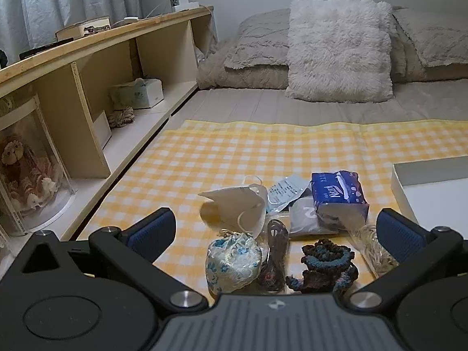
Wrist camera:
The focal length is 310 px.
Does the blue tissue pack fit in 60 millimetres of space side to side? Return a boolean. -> False
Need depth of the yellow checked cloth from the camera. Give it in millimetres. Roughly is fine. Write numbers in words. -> Six hundred seventy-seven millimetres.
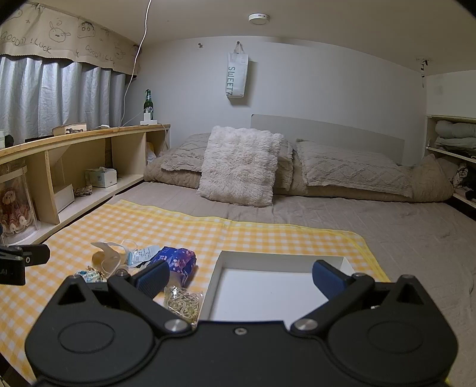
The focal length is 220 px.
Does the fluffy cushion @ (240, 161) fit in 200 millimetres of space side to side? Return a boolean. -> False
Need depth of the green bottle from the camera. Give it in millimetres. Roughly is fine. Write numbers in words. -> One thousand three hundred eighteen millimetres.
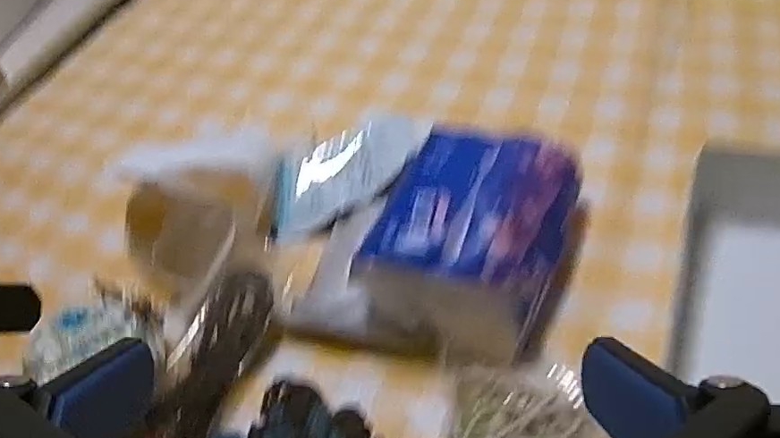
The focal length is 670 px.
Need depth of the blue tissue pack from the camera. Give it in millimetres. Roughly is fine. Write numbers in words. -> Two hundred eighty-five millimetres.
